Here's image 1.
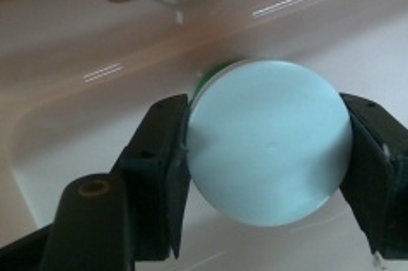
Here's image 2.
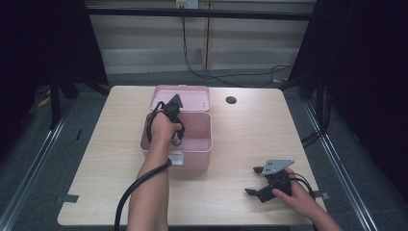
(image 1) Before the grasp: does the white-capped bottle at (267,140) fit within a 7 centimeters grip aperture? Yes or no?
yes
